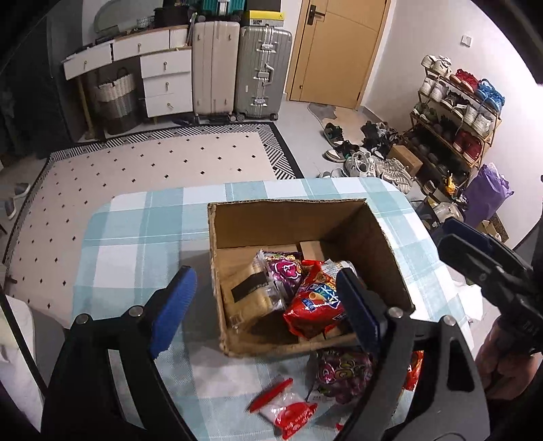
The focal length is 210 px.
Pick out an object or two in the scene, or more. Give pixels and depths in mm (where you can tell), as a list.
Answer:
- clear-wrapped pale packet (251, 299)
- red snack bag (312, 305): 213 mm
- checked desk (135, 231): 336 mm
- cardboard box (305, 237): 341 mm
- small red-and-white packet (285, 403)
- purple-and-pink packet (285, 271): 264 mm

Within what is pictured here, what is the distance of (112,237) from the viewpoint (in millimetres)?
319

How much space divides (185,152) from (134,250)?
1229 mm

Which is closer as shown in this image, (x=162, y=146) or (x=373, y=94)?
(x=162, y=146)

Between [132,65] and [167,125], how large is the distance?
2.174 feet

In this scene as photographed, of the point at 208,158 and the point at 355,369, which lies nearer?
the point at 355,369

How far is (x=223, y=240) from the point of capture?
317 millimetres

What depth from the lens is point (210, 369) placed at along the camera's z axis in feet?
0.725

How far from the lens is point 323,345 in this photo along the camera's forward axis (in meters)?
0.165

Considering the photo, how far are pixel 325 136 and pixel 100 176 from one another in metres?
1.908

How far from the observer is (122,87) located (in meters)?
1.080

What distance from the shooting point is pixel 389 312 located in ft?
0.235

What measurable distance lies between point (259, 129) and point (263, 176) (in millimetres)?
625

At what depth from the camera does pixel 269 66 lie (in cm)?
136.3

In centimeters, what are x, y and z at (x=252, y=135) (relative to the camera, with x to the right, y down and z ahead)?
(-11.0, -68.4, 164.0)

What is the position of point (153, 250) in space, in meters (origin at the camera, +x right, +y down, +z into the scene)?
(-0.192, 0.056, 0.319)

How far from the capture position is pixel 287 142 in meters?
1.644

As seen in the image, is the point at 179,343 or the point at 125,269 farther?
the point at 125,269
